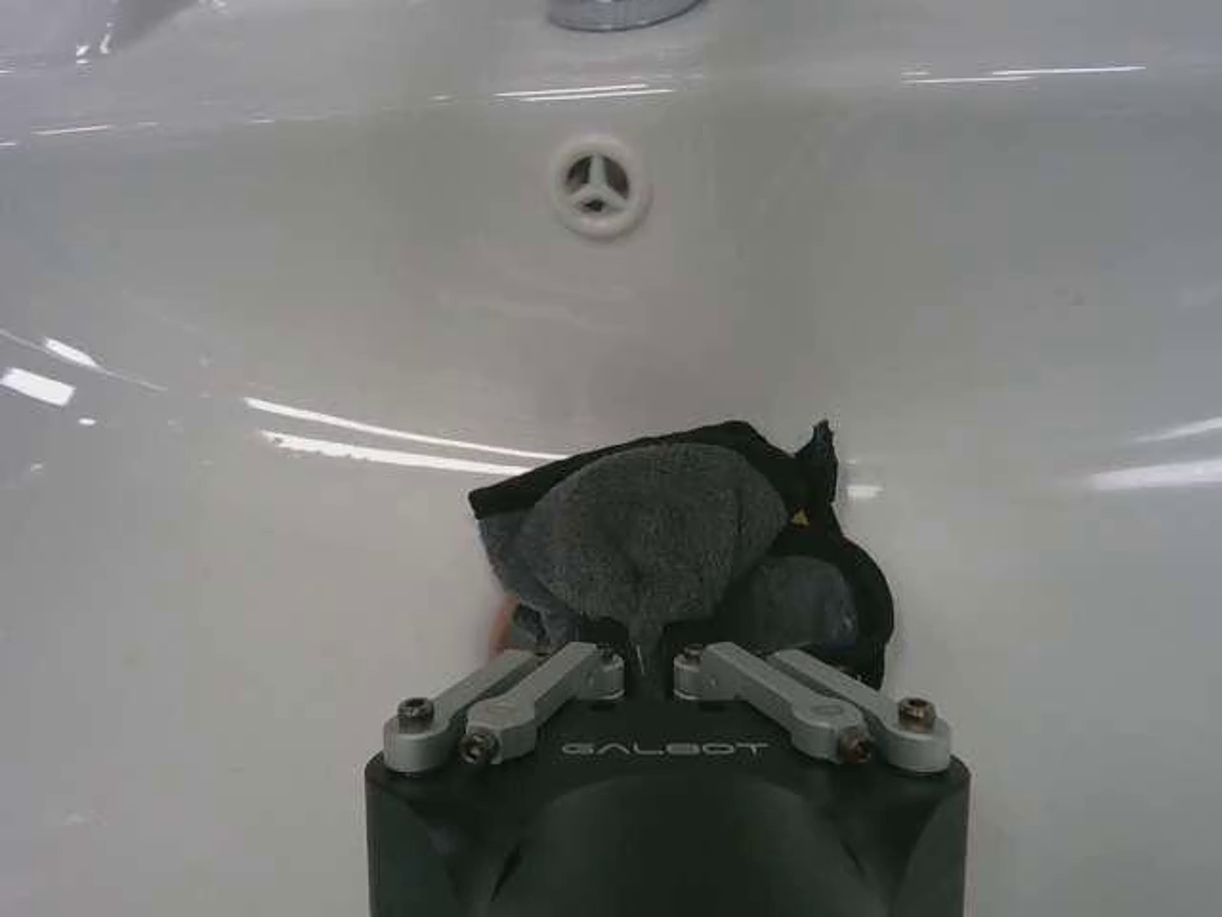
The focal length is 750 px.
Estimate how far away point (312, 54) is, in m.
0.22
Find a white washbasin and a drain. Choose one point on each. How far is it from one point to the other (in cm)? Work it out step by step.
White washbasin: at (302, 306), depth: about 24.5 cm
Drain: at (600, 190), depth: about 20.2 cm
Gap in the image plane: about 10.1 cm
Depth gap = 24.5 - 20.2 = 4.3 cm
Total distance = sqrt(gap in the image plane^2 + depth gap^2) = sqrt(10.1^2 + 4.3^2) = 11.0 cm
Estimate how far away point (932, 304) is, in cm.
19.8
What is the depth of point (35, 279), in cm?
25.7
